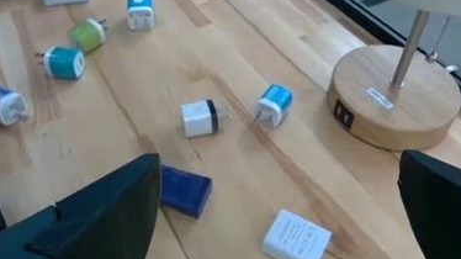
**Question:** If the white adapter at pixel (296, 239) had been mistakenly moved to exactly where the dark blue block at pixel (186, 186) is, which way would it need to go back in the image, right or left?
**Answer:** Right.

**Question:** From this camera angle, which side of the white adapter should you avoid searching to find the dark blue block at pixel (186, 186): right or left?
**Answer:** Right.

